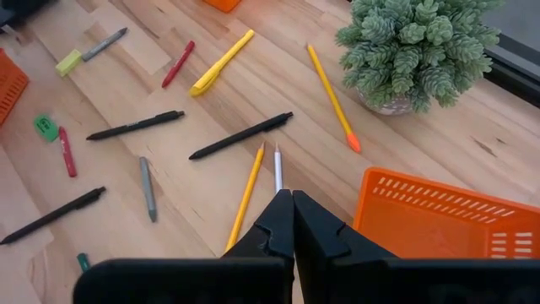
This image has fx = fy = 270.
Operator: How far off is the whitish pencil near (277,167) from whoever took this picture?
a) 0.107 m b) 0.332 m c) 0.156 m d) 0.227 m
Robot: b)
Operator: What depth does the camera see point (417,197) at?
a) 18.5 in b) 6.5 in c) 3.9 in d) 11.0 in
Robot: d)
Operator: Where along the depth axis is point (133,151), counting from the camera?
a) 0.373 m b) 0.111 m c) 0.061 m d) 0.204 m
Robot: a)
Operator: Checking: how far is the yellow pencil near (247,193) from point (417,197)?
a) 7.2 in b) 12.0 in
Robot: a)
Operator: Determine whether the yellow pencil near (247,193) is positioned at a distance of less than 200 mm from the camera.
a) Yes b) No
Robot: b)
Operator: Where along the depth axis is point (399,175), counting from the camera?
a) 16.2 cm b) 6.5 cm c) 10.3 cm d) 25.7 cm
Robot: d)
